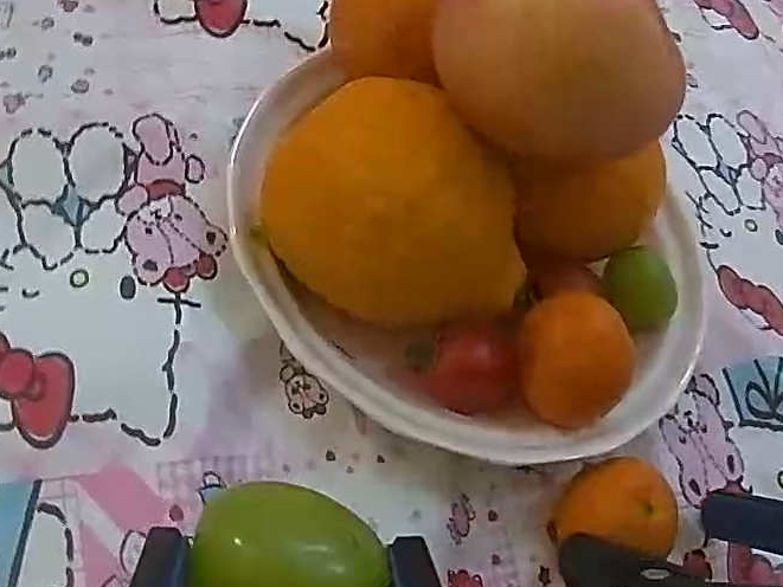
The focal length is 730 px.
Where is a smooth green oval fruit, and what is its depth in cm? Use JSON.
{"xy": [289, 574], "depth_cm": 10.7}
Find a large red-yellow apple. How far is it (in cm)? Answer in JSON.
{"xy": [559, 34], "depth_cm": 16.9}
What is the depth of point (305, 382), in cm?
25.0
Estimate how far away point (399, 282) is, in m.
0.22
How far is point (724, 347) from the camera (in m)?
0.28
